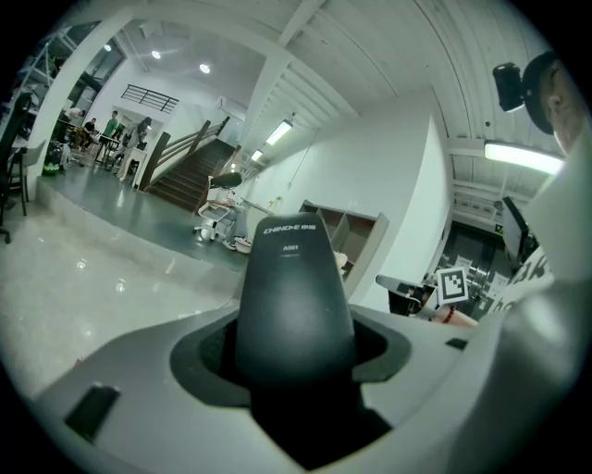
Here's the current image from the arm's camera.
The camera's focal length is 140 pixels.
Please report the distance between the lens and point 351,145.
135.1cm
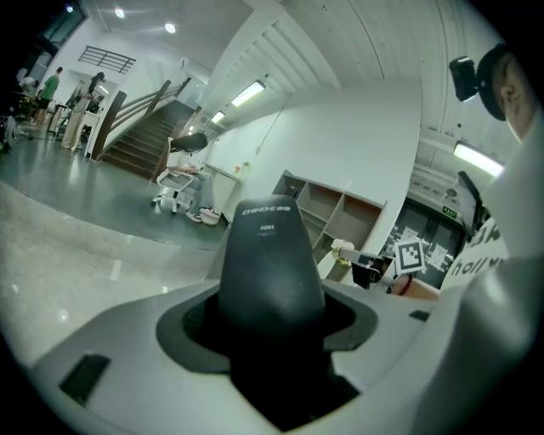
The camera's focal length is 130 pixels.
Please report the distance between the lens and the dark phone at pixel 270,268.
8.2cm
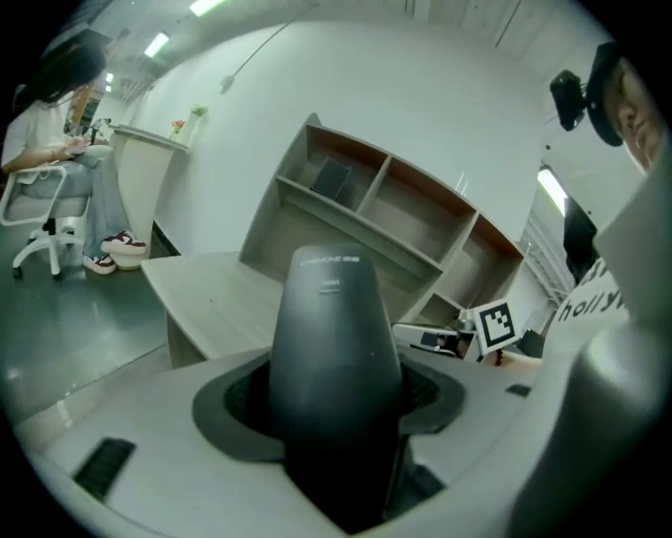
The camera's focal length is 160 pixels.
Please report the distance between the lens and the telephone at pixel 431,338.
21.2cm
